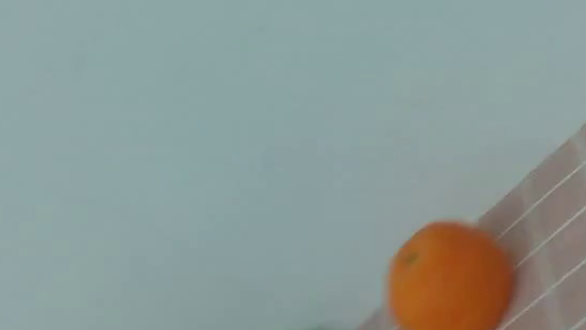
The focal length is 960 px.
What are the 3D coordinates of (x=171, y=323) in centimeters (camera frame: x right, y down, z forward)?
(-8.8, 11.5, 72.1)

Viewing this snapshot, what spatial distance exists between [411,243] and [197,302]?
21.0 centimetres

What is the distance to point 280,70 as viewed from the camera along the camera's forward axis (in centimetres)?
60.0

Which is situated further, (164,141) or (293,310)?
(293,310)

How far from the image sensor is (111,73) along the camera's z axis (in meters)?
0.607

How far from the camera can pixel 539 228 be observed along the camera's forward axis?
1.855 feet

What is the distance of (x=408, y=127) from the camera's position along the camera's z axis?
617mm

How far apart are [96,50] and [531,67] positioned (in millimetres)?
268

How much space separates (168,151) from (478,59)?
209 millimetres

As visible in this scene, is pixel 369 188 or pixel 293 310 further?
pixel 293 310

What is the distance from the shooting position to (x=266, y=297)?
2.310 feet

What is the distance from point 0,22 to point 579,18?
346mm

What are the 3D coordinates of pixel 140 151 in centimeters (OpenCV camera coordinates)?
(-9.9, -0.9, 63.8)

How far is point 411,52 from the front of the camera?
1.925 ft

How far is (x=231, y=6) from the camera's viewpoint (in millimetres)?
578

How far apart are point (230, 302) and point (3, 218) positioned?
166mm

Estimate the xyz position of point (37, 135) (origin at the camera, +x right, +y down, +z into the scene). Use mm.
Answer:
(-163, -19, 633)

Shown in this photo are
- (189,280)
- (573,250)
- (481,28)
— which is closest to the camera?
(573,250)

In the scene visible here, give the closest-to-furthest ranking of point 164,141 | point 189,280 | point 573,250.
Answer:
1. point 573,250
2. point 164,141
3. point 189,280

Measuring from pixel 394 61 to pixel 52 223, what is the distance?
0.852ft

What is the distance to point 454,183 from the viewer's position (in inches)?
25.14

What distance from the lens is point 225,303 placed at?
2.325 ft
